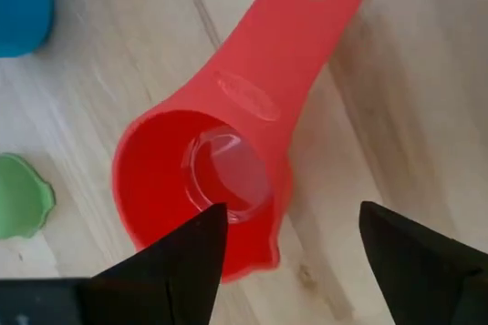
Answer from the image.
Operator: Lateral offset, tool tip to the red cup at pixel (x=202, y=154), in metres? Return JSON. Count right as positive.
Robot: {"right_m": -0.045}
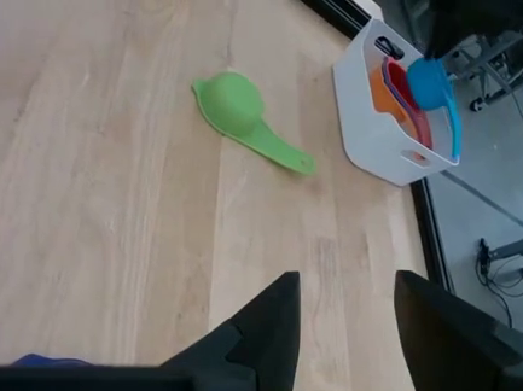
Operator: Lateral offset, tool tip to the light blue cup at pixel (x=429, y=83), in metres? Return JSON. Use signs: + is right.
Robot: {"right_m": 0.140}
